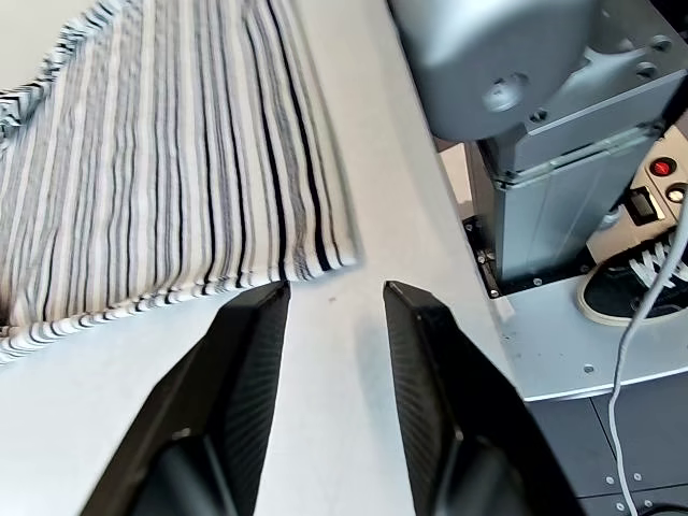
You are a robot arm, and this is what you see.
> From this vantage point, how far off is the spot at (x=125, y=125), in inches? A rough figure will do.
11 in.
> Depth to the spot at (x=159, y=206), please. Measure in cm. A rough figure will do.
23 cm.
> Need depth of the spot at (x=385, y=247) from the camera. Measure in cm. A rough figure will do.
16 cm.
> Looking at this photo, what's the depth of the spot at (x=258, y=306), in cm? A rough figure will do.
8 cm.
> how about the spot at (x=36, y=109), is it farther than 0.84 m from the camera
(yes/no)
No.
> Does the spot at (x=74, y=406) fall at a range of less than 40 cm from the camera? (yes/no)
Yes.
